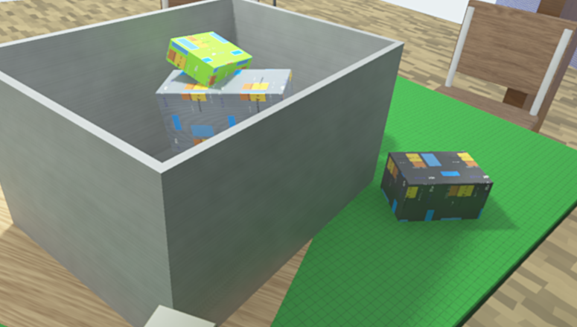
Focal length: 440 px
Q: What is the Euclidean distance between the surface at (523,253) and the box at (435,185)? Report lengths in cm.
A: Straight line: 14.4 centimeters.
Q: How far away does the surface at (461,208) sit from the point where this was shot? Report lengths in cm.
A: 62.0 centimeters or so.
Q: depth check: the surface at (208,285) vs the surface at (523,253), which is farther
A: The surface at (523,253) is farther.
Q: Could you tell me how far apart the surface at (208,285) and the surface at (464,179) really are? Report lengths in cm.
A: ~38.0 centimeters
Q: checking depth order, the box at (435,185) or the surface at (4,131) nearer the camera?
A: Pretty sure it's the surface at (4,131).
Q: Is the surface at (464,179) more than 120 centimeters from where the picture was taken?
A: no
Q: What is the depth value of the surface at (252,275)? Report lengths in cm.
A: Roughly 47.4 centimeters.
